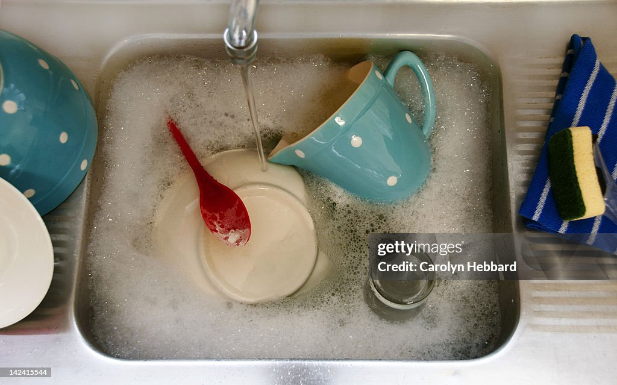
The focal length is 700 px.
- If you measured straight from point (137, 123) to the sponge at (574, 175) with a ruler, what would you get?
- Around 483 mm
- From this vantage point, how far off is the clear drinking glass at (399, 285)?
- Around 761 mm
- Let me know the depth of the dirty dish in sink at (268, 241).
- Around 764 mm
